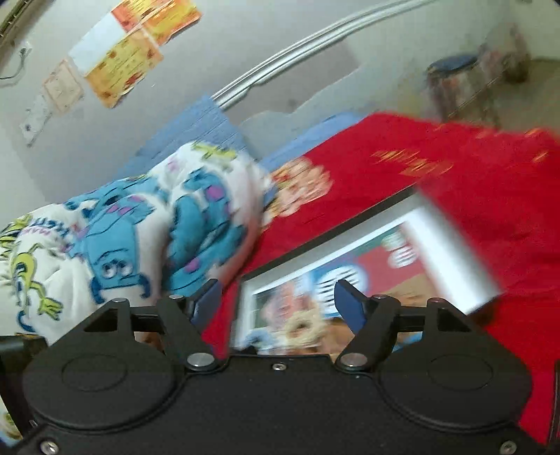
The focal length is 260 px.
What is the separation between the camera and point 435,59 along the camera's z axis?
1.14 meters

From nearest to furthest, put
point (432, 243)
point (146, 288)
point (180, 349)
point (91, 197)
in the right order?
point (180, 349), point (432, 243), point (146, 288), point (91, 197)

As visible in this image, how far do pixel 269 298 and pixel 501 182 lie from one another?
39.8 centimetres

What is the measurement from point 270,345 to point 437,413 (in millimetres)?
316

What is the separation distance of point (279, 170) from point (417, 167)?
46.3cm

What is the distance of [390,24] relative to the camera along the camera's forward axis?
3.406ft

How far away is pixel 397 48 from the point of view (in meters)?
1.10

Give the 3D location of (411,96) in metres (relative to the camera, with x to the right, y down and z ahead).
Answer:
(0.752, -0.697, 1.217)

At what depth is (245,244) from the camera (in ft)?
1.68

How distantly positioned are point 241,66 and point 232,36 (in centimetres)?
16.6

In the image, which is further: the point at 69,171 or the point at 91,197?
the point at 69,171

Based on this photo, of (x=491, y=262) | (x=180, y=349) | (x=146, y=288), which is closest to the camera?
(x=180, y=349)

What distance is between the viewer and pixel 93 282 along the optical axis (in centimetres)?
33.6

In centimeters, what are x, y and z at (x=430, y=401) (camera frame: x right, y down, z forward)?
(3.1, 3.7, 3.6)

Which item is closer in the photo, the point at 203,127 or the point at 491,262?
the point at 491,262

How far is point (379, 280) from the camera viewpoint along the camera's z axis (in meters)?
0.30

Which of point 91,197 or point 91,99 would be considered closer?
point 91,197

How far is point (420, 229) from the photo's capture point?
315 millimetres

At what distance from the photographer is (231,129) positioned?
1.15m

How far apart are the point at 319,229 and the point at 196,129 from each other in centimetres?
90.4

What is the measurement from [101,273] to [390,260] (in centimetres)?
44.0

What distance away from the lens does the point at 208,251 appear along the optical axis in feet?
1.57

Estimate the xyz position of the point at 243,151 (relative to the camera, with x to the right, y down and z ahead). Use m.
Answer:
(-0.163, -0.321, 1.191)
